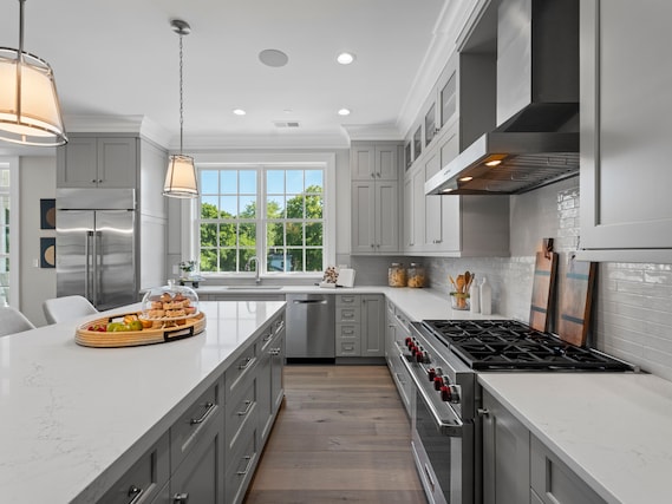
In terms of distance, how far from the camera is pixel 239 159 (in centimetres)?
506

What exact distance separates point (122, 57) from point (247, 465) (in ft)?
9.98

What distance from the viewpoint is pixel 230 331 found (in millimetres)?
2008

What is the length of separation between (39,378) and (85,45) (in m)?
2.65

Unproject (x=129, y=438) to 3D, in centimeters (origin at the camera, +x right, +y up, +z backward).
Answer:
(-44, -40, -84)

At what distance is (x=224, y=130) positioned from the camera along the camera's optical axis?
186 inches

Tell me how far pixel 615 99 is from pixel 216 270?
479 cm

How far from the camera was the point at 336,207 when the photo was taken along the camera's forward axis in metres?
5.06

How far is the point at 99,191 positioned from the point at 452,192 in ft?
12.9

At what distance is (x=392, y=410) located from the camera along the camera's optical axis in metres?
3.12

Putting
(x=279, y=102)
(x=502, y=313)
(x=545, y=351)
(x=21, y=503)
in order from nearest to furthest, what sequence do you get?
(x=21, y=503) < (x=545, y=351) < (x=502, y=313) < (x=279, y=102)

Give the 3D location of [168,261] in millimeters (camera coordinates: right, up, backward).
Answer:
(-2187, -122, -5102)

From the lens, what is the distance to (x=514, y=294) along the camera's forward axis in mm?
2465

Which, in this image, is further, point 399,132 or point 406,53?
point 399,132

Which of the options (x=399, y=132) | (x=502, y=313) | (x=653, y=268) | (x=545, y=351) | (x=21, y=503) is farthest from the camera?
(x=399, y=132)

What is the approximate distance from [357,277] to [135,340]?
3467 millimetres

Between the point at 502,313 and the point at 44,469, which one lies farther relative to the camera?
the point at 502,313

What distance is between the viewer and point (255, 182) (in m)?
5.19

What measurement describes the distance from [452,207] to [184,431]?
221 centimetres

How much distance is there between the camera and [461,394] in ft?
4.46

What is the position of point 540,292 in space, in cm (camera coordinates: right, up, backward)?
(107, -21, -203)

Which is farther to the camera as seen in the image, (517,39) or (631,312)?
(517,39)

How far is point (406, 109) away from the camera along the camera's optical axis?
398cm
